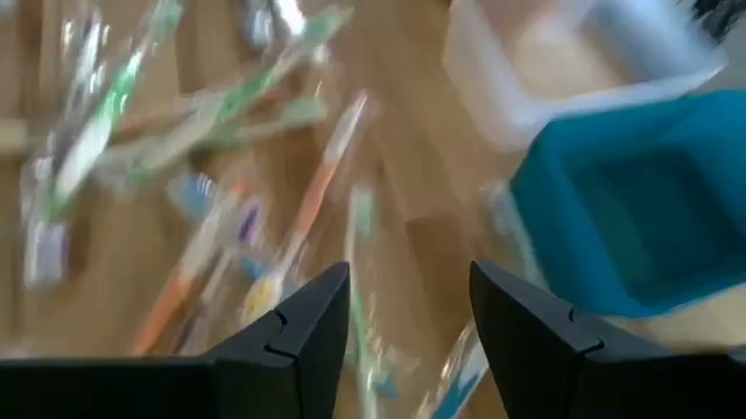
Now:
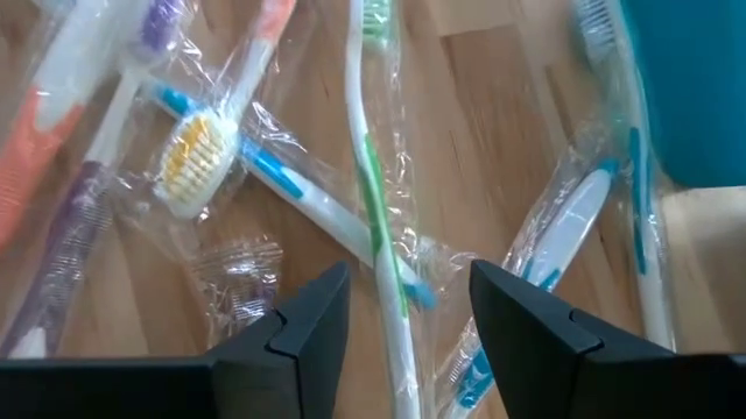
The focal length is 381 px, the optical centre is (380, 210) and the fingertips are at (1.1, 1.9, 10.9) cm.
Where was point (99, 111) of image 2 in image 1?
[208, 275]
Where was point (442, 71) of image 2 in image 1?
[404, 244]
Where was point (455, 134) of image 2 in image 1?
[413, 288]
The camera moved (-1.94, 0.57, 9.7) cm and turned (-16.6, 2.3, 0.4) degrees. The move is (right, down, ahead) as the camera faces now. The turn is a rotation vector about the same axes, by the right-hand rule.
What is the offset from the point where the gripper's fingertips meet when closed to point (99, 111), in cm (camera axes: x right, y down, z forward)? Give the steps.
Same point in image 1: (208, 275)
Lens distortion: small
Corrected for the turn = (208, 275) rotated by (16.6, -2.3, -0.4) degrees = (191, 165)
Parallax in x = 191 - 99 = 92 px
Pixels from centre = 191 - 380 = -189 px
Depth = (focal length * move right - pixels from centre * move ahead) / parallax = (381 * (-1.94) - (-189) * 9.7) / 92 = (-739.14 - (-1833.3)) / 92 = 1094.16 / 92 = 11.9 cm
Right of the camera = (x - centre x) * depth / focal length = (99 - 380) * 11.9 / 381 = -8.8 cm
Down from the camera = (y - centre y) * depth / focal length = (111 - 210) * 11.9 / 381 = -3.1 cm
Offset = (right, down, depth) - fingertips = (-8.8, -3.1, 11.9) - (1.1, 1.9, 10.9) = (-9.9, -5.0, 1.0) cm
Between the fingers? no
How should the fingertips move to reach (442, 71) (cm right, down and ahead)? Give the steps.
Same point in image 1: (404, 244)
Lens distortion: small
Corrected for the turn = (404, 244) rotated by (16.6, -2.3, -0.4) degrees = (389, 132)
Parallax in y = 132 - 71 = 61 px
Pixels from centre = 132 - 210 = -78 px
Depth = (focal length * move down - pixels from centre * move ahead) / parallax = (381 * 0.57 - (-78) * 9.7) / 61 = (217.17 - (-756.6)) / 61 = 973.77 / 61 = 16.0 cm
Right of the camera = (x - centre x) * depth / focal length = (442 - 380) * 16.0 / 381 = 2.6 cm
Down from the camera = (y - centre y) * depth / focal length = (71 - 210) * 16.0 / 381 = -5.8 cm
Offset = (right, down, depth) - fingertips = (2.6, -5.8, 16.0) - (1.1, 1.9, 10.9) = (1.5, -7.7, 5.1) cm
Between the fingers? no
